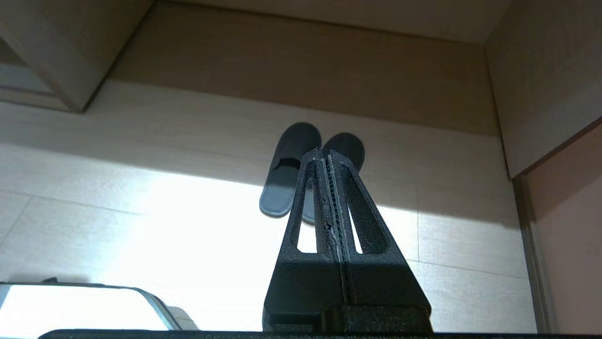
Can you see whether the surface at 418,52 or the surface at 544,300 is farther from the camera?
the surface at 418,52
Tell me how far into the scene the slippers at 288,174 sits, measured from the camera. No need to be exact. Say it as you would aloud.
seventy-five centimetres
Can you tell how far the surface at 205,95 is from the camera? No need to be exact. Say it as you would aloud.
eighty-eight centimetres
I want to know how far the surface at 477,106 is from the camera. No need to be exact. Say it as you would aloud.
ninety centimetres
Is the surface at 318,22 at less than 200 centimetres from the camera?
yep
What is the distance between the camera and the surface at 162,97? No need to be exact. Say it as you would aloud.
eighty-seven centimetres
